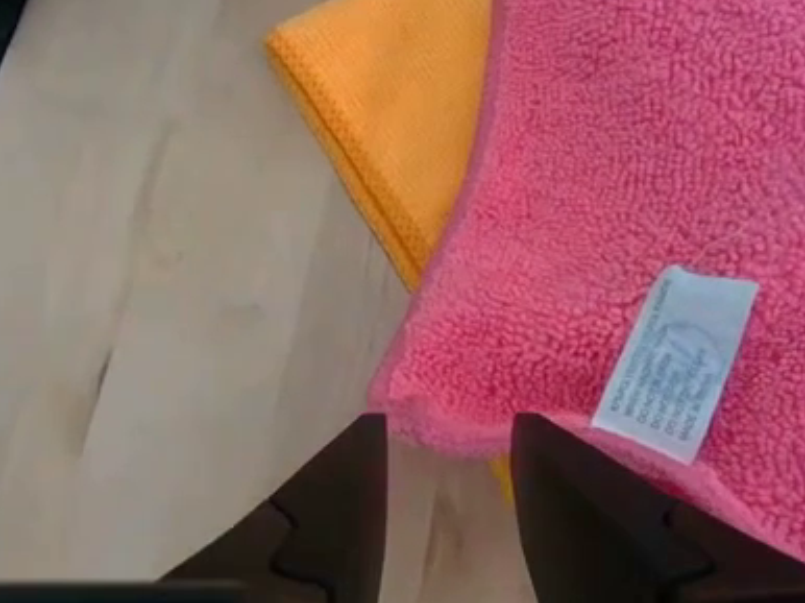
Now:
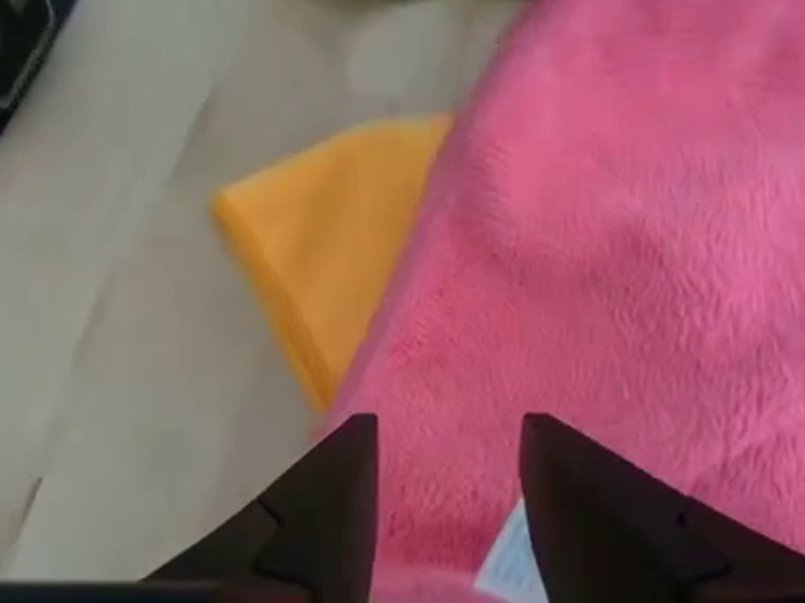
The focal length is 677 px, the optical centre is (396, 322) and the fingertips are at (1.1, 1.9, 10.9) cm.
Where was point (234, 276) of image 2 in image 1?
[297, 120]
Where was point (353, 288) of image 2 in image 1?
[430, 120]
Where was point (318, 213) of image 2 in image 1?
[385, 38]
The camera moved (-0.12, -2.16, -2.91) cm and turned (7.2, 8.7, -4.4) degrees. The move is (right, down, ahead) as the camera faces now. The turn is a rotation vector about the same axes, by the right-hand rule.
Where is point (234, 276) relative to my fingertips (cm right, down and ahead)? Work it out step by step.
Match in image 1: (297, 120)
Lens distortion: small
Corrected for the turn = (297, 120) rotated by (-7.2, -8.7, 4.4) degrees = (206, 194)
Disparity in y = 194 − 276 = -82 px
Pixels from centre = 194 − 322 = -128 px
Depth = (focal length × move down − pixels from centre × move ahead) ÷ disparity = (677 × (-2.16) − (-128) × (-2.91)) ÷ (-82) = (-1462.32 − 372.48) ÷ (-82) = -1834.8 ÷ (-82) = 22.4 cm
Right of the camera = (x − centre x) × depth ÷ focal length = (234 − 396) × 22.4 ÷ 677 = -5.4 cm
Down from the camera = (y − centre y) × depth ÷ focal length = (276 − 322) × 22.4 ÷ 677 = -1.5 cm
From the fingertips = (right, down, depth) − fingertips = (-5.4, -1.5, 22.4) − (1.1, 1.9, 10.9) = (-6.5, -3.4, 11.5) cm
Is that point where the fingertips would close? no
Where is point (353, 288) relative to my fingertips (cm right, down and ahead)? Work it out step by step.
Match in image 1: (430, 120)
Lens distortion: small
Corrected for the turn = (430, 120) rotated by (-7.2, -8.7, 4.4) degrees = (339, 209)
Disparity in y = 209 − 288 = -79 px
Pixels from centre = 209 − 322 = -113 px
Depth = (focal length × move down − pixels from centre × move ahead) ÷ disparity = (677 × (-2.16) − (-113) × (-2.91)) ÷ (-79) = (-1462.32 − 328.83) ÷ (-79) = -1791.15 ÷ (-79) = 22.7 cm
Right of the camera = (x − centre x) × depth ÷ focal length = (353 − 396) × 22.7 ÷ 677 = -1.4 cm
Down from the camera = (y − centre y) × depth ÷ focal length = (288 − 322) × 22.7 ÷ 677 = -1.1 cm
From the fingertips = (right, down, depth) − fingertips = (-1.4, -1.1, 22.7) − (1.1, 1.9, 10.9) = (-2.5, -3.0, 11.8) cm
Is that point where the fingertips would close? no
